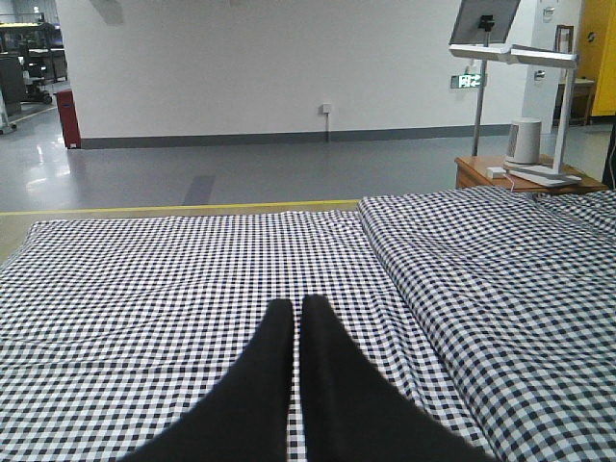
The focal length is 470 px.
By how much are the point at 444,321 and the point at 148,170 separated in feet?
11.044

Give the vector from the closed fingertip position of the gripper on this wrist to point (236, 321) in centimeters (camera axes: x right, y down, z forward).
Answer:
(-12.2, 19.3, 83.3)

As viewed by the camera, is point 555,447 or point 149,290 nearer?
point 555,447

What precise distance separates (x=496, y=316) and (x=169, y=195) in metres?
2.723

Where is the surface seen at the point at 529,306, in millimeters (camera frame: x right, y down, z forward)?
(405, 168, 838)

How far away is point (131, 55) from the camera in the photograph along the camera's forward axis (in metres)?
4.250

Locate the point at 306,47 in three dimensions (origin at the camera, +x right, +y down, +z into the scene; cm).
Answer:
(8.1, -146.8, 430.5)

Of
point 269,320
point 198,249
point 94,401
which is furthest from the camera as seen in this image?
point 198,249

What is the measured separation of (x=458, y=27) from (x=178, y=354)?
1.891 meters

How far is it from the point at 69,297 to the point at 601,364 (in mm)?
1006

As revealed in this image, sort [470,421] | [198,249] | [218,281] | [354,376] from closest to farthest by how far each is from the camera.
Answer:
[354,376], [470,421], [218,281], [198,249]

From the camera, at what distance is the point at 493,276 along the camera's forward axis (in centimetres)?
95.1

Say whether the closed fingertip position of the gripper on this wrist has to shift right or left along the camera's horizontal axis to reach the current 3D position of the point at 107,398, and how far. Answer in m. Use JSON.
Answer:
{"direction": "left", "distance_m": 0.300}

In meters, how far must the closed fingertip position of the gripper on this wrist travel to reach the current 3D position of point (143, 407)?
0.719

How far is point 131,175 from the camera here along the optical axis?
146.83 inches

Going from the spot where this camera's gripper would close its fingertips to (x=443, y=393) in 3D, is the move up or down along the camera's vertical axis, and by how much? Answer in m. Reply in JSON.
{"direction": "down", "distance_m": 0.256}

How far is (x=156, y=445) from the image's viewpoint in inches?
2.42

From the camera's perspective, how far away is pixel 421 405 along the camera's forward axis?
2.350ft

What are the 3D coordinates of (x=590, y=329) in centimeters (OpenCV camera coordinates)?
(46.4, 18.9, 76.2)

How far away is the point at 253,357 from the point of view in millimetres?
88

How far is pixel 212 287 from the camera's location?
3.566 feet

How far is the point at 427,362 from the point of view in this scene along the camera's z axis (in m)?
0.822

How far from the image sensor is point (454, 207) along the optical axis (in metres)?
1.303

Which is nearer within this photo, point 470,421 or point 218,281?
point 470,421

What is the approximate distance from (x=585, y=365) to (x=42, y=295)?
1050mm

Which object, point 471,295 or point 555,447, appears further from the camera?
point 471,295

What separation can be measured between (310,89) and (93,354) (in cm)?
387.0
